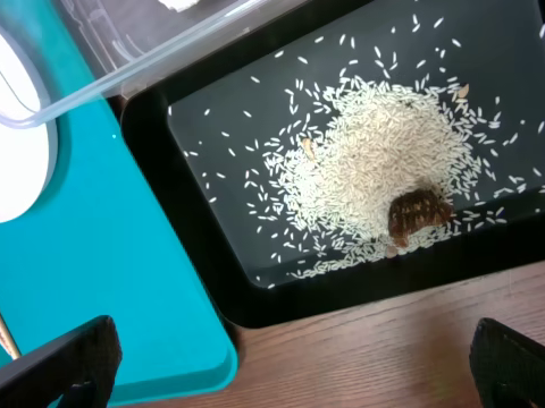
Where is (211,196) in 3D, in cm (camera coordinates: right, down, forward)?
(-4.7, -0.6, 29.3)

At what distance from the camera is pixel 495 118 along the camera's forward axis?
219 millimetres

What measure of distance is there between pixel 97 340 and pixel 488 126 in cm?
23.5

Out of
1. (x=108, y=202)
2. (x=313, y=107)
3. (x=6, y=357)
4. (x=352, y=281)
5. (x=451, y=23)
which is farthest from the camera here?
(x=6, y=357)

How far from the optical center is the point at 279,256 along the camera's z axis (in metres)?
0.297

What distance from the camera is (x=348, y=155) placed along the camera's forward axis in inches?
9.79

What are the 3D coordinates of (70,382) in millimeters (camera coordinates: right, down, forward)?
(-42, 37, 79)

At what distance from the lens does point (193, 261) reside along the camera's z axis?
0.929 ft

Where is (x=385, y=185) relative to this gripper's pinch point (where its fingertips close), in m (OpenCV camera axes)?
(0.071, -0.047, 0.150)

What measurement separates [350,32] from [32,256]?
0.355 m

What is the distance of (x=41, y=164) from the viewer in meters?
0.305

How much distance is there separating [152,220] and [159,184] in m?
0.058

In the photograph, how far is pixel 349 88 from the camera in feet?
0.771

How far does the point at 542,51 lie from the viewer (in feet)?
0.659

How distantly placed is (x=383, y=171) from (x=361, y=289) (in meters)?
0.088

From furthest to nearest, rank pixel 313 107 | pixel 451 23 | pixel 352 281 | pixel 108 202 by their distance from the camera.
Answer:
pixel 108 202
pixel 352 281
pixel 313 107
pixel 451 23

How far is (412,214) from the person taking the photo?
9.09 inches

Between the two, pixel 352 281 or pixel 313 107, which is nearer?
pixel 313 107

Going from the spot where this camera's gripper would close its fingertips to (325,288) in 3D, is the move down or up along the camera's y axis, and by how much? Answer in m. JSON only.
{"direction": "down", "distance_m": 0.031}

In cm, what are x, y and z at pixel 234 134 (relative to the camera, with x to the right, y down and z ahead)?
(-2.7, -5.0, 26.8)

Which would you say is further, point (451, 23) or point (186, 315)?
point (186, 315)

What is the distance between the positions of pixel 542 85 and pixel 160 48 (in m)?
0.212

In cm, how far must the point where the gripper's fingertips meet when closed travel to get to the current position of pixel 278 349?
26.0

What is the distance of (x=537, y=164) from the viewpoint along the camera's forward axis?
0.222m

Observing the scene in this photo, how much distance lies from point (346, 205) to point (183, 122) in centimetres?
13.5

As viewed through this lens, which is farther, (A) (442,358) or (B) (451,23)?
(A) (442,358)

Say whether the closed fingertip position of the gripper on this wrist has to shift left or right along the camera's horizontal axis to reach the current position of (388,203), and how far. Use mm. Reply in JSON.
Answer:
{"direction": "right", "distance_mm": 75}
